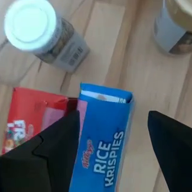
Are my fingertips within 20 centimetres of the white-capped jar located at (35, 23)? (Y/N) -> Y
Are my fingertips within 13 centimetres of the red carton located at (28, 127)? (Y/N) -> Y
